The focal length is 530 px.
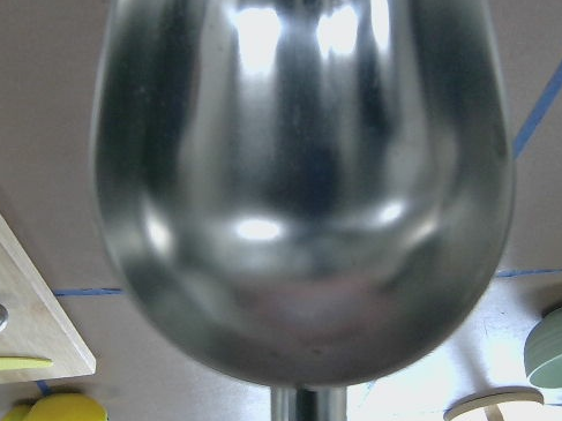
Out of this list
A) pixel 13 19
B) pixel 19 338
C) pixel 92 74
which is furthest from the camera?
pixel 19 338

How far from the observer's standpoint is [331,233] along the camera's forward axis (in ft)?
0.366

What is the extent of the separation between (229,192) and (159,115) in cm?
2.4

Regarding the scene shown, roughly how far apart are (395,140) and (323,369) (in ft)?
0.169

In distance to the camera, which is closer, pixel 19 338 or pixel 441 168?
pixel 441 168

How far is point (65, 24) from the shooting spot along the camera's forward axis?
254 millimetres

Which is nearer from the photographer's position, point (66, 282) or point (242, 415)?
point (66, 282)

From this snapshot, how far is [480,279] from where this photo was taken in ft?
0.405

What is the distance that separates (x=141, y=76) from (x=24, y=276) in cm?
32.2

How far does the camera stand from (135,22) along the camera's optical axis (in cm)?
12.2

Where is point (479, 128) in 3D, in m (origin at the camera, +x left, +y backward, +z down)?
(-0.045, -0.122, -0.018)

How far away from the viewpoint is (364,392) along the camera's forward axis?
72.4cm

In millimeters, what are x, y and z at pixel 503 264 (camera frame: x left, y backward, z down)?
(-199, -486, 49)

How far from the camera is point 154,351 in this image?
21.59 inches

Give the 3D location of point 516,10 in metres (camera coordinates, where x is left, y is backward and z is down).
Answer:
(-0.120, -0.279, -0.102)

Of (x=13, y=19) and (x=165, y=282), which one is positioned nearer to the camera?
(x=165, y=282)

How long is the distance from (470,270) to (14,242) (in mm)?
342

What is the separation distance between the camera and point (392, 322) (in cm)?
11.6

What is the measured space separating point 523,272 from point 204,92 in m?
0.464

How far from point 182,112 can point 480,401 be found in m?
0.807

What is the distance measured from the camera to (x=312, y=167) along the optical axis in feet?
0.367

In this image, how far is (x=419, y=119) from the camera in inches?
4.65

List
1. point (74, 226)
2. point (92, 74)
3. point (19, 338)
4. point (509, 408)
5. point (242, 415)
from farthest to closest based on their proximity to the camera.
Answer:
point (509, 408)
point (242, 415)
point (19, 338)
point (74, 226)
point (92, 74)
